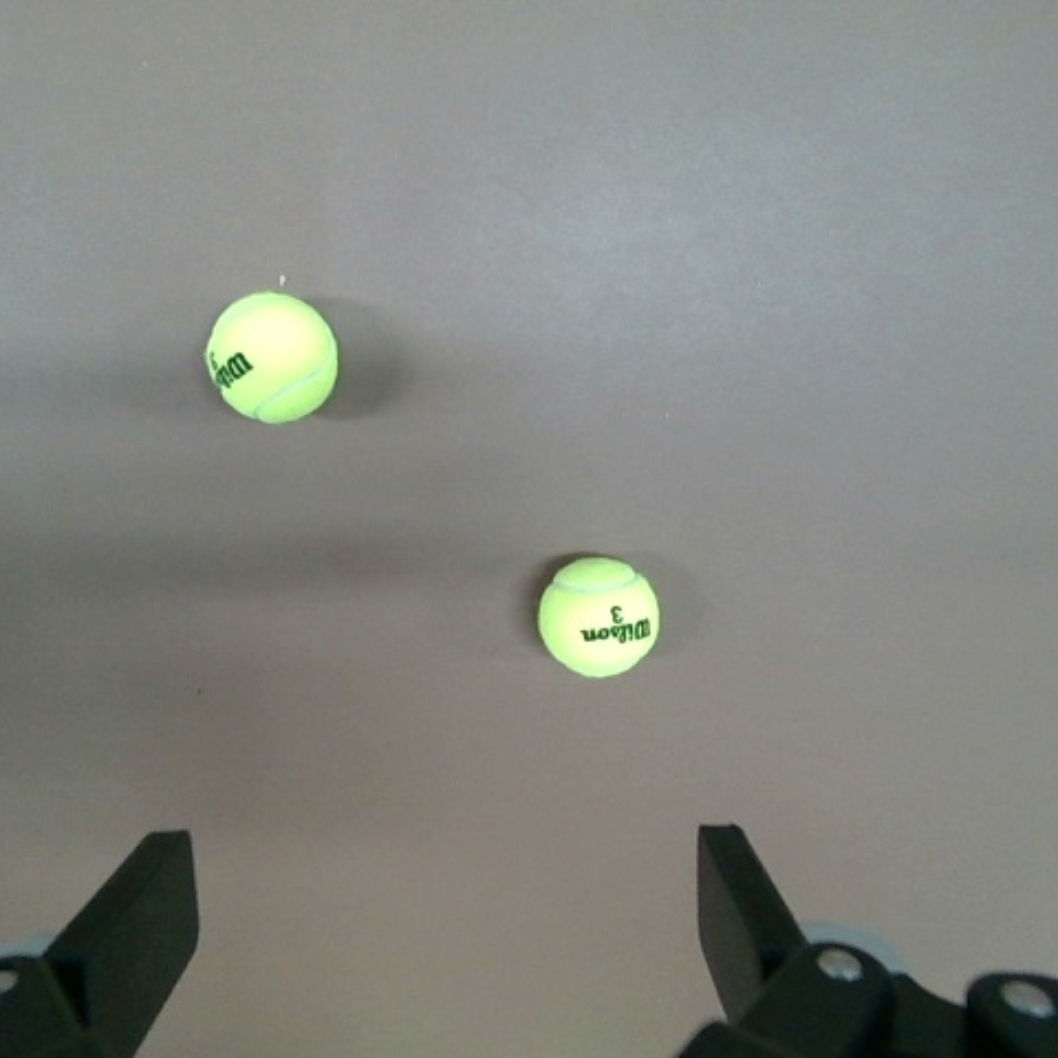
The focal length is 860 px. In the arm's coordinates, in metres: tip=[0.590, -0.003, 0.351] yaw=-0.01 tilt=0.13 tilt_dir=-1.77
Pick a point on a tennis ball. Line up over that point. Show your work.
Tennis ball: at (270, 353)
Going straight down, the gripper lands at: (493, 487)
Offset right in the picture: about -0.108 m
Offset up in the picture: about 0.083 m
Picture right, in the arm's axes = (cos(yaw), sin(yaw)) = (cos(-0.01), sin(-0.01)) = (1.000, -0.010)
Picture up, in the arm's axes = (-sin(yaw), cos(yaw)) = (0.010, 1.000)
Move = offset right * picture right + offset up * picture up = -0.108 * (1.000, -0.010) + 0.083 * (0.010, 1.000) = (-0.107, 0.084) m
Goal = tip + move = (0.590, -0.003) + (-0.107, 0.084) = (0.483, 0.081) m
Length of the move = sqrt((-0.107)^2 + 0.084^2) = 0.136 m
Lined up before the move (within 0.02 m)? 0.136 >= 0.02, so no
